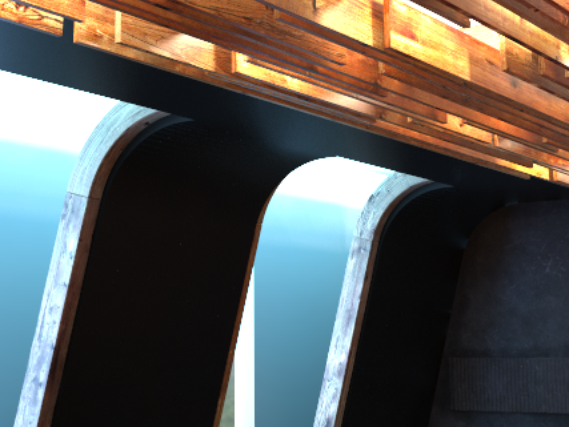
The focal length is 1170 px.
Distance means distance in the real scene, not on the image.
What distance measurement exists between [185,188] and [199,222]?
0.33 meters

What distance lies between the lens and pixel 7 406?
7554mm

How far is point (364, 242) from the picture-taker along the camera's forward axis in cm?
936

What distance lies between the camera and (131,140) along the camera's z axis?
657 centimetres

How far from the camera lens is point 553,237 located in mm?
10253

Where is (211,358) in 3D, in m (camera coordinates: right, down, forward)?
(-0.48, 0.94, 7.80)

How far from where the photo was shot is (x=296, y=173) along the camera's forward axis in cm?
1070

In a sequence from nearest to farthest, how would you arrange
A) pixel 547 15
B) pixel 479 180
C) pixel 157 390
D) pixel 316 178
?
1. pixel 547 15
2. pixel 157 390
3. pixel 479 180
4. pixel 316 178

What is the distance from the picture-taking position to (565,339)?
1013 centimetres

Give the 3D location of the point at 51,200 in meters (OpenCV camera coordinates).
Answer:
(-1.60, -0.09, 7.99)

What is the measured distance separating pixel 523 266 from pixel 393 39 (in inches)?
250

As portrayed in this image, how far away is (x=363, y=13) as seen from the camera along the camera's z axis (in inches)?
169

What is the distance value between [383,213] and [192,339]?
2.32 m

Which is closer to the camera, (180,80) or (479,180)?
(180,80)

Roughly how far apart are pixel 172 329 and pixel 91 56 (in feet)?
9.36

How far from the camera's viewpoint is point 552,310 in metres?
10.2

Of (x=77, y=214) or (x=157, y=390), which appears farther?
(x=157, y=390)

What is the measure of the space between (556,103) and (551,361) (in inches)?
190

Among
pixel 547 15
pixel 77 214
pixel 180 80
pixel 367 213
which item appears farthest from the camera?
pixel 367 213

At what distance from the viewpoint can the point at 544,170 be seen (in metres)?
7.91

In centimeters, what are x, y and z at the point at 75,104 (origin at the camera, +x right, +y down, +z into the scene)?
(-149, -78, 824)

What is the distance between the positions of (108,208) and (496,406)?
16.2ft

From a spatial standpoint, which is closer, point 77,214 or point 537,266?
point 77,214
